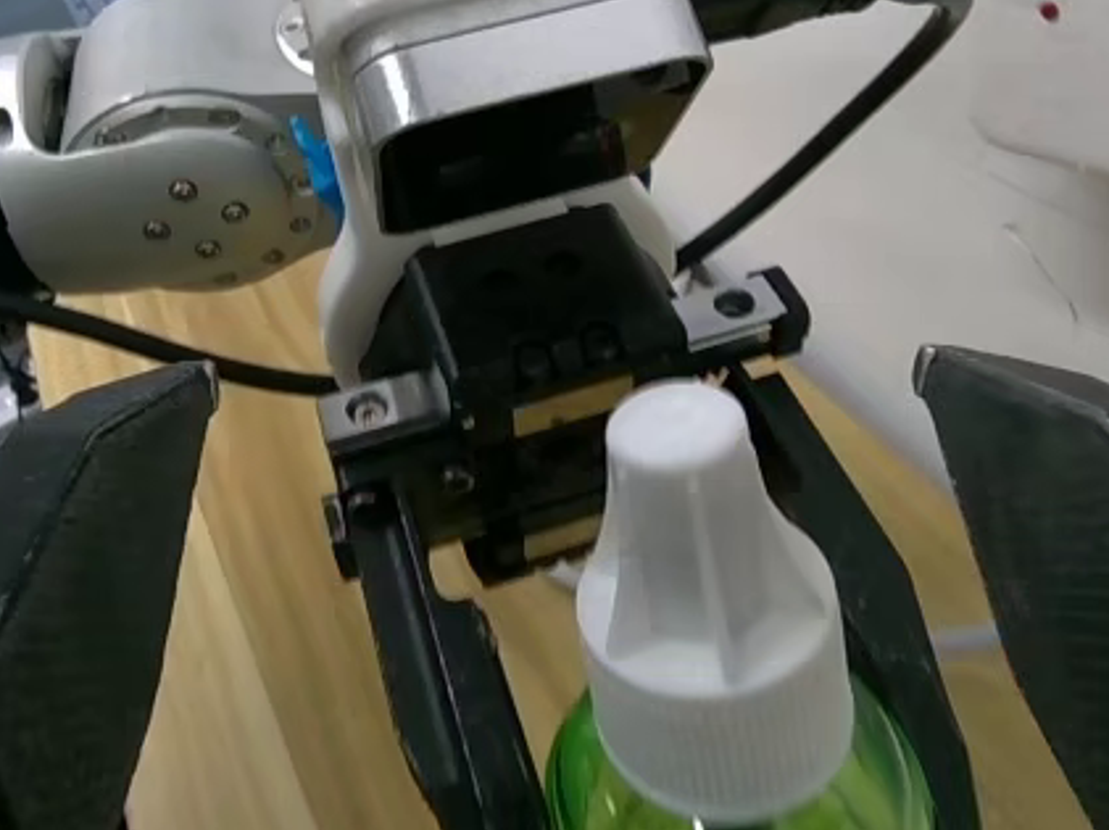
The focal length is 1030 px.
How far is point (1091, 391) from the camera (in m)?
0.083
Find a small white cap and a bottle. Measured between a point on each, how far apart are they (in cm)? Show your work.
Small white cap: pixel (707, 604), depth ~ 9.6 cm
Bottle: pixel (730, 775), depth ~ 9.9 cm
Gap across the image ~ 1.8 cm
Depth gap = 9.9 - 9.6 = 0.3 cm
Total distance = sqrt(gap across the image**2 + depth gap**2) = sqrt(1.8**2 + 0.3**2) = 1.8 cm
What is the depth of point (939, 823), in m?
0.113
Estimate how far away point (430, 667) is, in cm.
13.5
